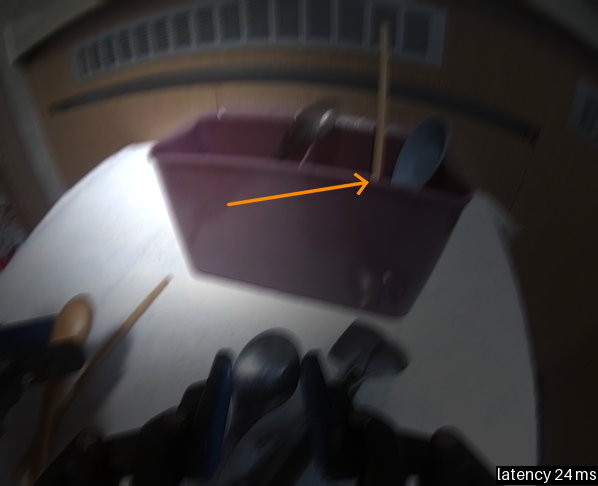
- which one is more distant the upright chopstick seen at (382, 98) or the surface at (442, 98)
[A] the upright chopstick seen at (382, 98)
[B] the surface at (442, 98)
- B
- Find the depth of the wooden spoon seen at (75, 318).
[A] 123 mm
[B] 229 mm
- A
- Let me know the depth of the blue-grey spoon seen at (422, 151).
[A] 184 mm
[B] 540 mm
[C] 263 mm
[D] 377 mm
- A
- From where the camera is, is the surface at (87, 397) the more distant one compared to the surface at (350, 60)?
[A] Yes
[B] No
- B
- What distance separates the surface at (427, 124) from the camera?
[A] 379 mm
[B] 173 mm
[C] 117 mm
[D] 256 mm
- B
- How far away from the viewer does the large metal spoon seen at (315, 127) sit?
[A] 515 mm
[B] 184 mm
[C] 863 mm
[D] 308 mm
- B
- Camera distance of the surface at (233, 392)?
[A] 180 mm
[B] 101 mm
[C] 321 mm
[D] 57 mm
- B
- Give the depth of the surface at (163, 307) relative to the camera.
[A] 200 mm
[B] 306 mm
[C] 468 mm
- A
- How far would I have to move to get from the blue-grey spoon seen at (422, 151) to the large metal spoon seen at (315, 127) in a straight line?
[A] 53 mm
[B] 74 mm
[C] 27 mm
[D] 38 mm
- B
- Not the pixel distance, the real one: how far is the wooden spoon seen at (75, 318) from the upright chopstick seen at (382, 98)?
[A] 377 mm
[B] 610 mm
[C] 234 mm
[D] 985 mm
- C
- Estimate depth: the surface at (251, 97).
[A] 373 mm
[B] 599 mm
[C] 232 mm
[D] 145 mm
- A
